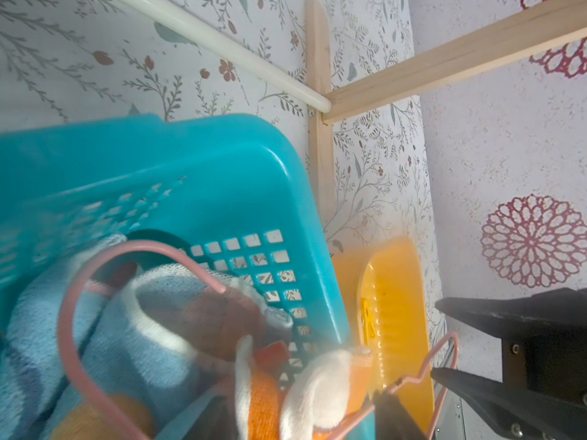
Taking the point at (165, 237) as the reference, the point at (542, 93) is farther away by 355 millimetres.
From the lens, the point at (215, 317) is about 155 millimetres away.
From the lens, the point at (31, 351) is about 128 millimetres away.
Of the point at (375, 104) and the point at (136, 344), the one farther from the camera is the point at (375, 104).
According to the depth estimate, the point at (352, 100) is 299 millimetres from the camera.
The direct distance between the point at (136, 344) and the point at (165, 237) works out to 60 millimetres.
